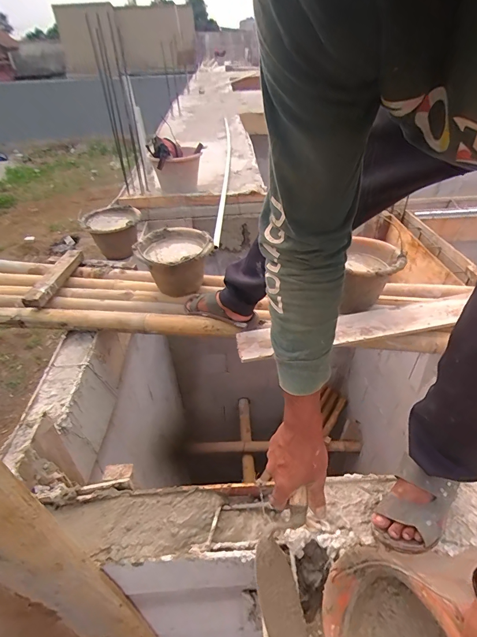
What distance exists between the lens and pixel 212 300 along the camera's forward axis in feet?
3.479

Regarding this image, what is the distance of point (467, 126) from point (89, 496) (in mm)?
822

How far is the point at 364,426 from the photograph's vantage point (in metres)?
2.346

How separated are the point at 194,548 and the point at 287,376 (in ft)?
1.488

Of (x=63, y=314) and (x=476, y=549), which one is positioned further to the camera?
(x=63, y=314)

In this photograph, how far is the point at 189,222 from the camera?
1.909m

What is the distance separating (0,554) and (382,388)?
1.896m

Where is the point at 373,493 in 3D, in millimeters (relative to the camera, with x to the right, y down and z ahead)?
(275, 356, 703)

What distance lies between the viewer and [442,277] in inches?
55.15

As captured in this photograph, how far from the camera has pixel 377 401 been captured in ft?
6.736

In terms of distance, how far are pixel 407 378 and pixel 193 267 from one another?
125.6cm

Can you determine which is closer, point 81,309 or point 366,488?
point 366,488

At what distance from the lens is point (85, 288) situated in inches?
49.71

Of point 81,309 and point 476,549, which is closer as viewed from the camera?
point 476,549

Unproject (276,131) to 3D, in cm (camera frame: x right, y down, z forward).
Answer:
(3.2, -15.7, 29.0)

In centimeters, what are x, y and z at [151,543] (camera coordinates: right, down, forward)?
(-16.4, 42.2, 65.1)

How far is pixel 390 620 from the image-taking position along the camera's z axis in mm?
477

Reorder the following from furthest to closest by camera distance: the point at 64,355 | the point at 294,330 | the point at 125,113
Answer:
1. the point at 125,113
2. the point at 64,355
3. the point at 294,330

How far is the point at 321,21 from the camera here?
19.8cm

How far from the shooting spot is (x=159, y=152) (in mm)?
1663

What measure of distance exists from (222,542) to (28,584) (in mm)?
354

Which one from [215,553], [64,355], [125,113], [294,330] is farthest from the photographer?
[125,113]

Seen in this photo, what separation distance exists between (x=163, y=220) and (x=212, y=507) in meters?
1.466
